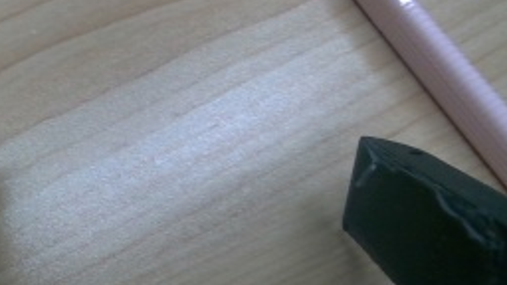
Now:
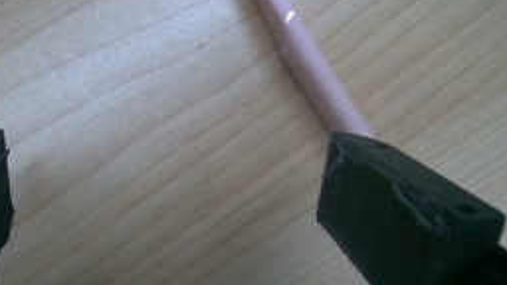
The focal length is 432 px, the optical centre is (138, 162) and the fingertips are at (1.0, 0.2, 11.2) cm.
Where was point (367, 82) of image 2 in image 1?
[455, 12]
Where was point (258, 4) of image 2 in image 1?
out of view
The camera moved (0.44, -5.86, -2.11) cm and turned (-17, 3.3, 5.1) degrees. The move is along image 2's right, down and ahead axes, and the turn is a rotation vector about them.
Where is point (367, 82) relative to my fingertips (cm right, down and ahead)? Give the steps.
Same point in image 1: (455, 12)
Lens distortion: small
With the camera's turn undone = (455, 12) rotated by (17, -3.3, -5.1) degrees = (447, -175)
Shift in y = -175 − 82 = -257 px
Pixels from centre = -175 − 162 = -337 px
Depth = (focal length × move down − pixels from centre × move ahead) / shift = (432 × (-5.86) − (-337) × (-2.11)) / (-257) = (-2531.52 − 711.07) / (-257) = -3242.59 / (-257) = 12.6 cm
Right of the camera = (x − centre x) × depth / focal length = (367 − 138) × 12.6 / 432 = 6.7 cm
Down from the camera = (y − centre y) × depth / focal length = (82 − 162) × 12.6 / 432 = -2.3 cm
From the fingertips = (right, down, depth) − fingertips = (6.7, -2.3, 12.6) − (1.0, 0.2, 11.2) = (5.7, -2.5, 1.4) cm
Between the fingers? no
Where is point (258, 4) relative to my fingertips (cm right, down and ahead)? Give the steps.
Same point in image 1: out of view, so can't triangulate
Depth ≈ 12.9 cm
Right of the camera = (x − centre x) × depth / focal length = (258 − 138) × 12.9 / 432 = 3.6 cm
Down from the camera = (y − centre y) × depth / focal length = (4 − 162) × 12.9 / 432 = -4.7 cm
From the fingertips = (right, down, depth) − fingertips = (3.6, -4.7, 12.9) − (1.0, 0.2, 11.2) = (2.6, -4.9, 1.7) cm
Between the fingers? no
